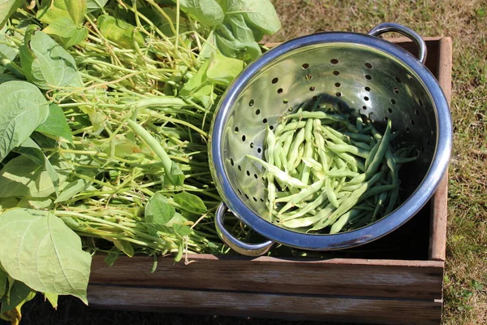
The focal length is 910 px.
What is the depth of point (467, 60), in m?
1.338
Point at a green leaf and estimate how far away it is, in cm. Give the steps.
Location: (48, 62)
Endpoints: (24, 41), (80, 87)
Size in the image = √((80 − 24)² + (87 − 41)²) = 72 px
Physical size ≈ 7.9 cm
Depth = focal length × physical size / size in the image = 910 × 7.9 / 72 = 99.8 cm
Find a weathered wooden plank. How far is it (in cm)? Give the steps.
Location: (280, 275)
Endpoints: (92, 270), (441, 279)
Size in the image = √((441 − 92)² + (279 − 270)²) = 349 px
Physical size ≈ 39.6 cm
Depth = focal length × physical size / size in the image = 910 × 39.6 / 349 = 103.3 cm
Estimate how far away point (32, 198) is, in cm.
103.3
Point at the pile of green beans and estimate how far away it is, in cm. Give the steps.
Location: (329, 171)
Endpoints: (248, 158), (415, 158)
Size in the image = 415 − 248 = 167 px
Physical size ≈ 19.7 cm
Depth = focal length × physical size / size in the image = 910 × 19.7 / 167 = 107.3 cm
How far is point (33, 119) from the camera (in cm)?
94.6
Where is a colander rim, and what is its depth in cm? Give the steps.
Location: (362, 231)
Endpoints: (216, 183), (450, 114)
Size in the image = √((450 − 216)² + (183 − 114)²) = 244 px
Physical size ≈ 26.3 cm
Depth = focal length × physical size / size in the image = 910 × 26.3 / 244 = 98.1 cm
